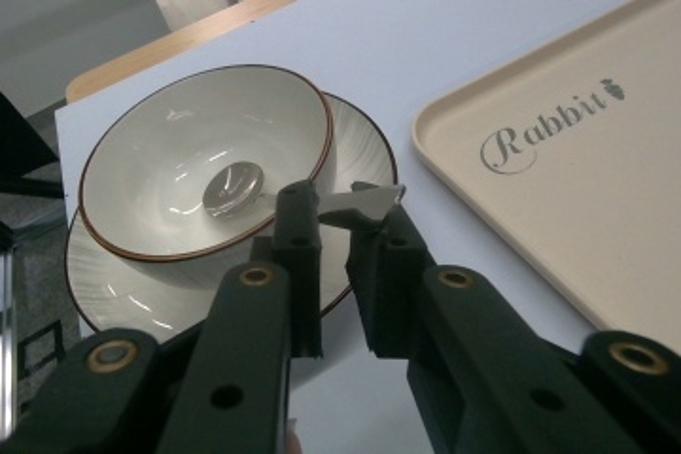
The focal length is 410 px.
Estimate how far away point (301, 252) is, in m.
0.082
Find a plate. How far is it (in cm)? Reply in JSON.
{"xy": [122, 297], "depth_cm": 19.9}
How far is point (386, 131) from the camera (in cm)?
26.5
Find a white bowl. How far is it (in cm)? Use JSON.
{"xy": [235, 114], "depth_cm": 21.9}
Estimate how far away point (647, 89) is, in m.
0.237
